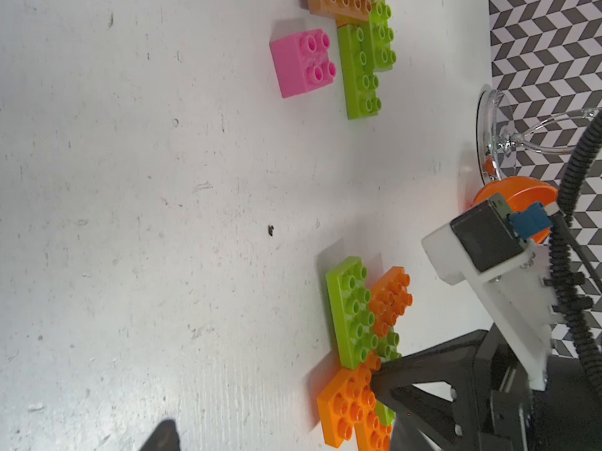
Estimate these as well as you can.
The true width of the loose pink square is 3.6cm.
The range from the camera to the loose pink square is 24.3cm.
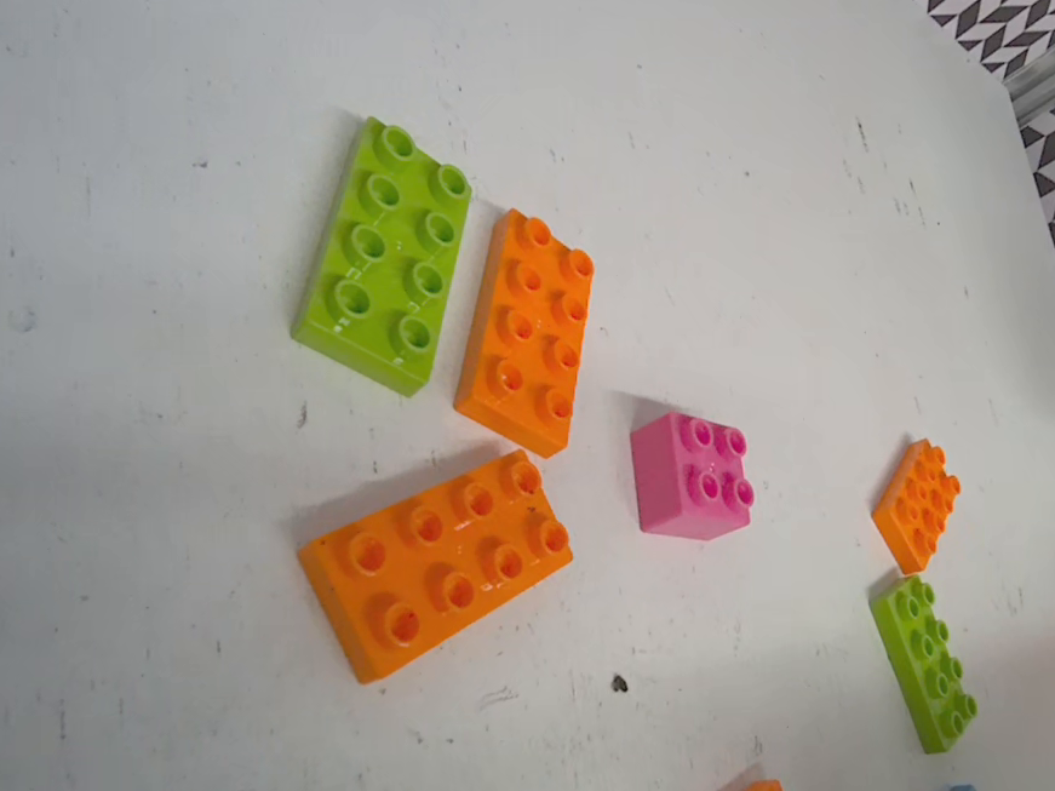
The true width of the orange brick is 3.2cm.
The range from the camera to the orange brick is 19.2cm.
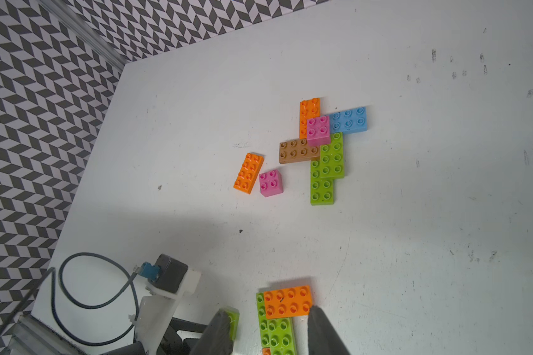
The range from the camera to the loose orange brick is 34.5cm.
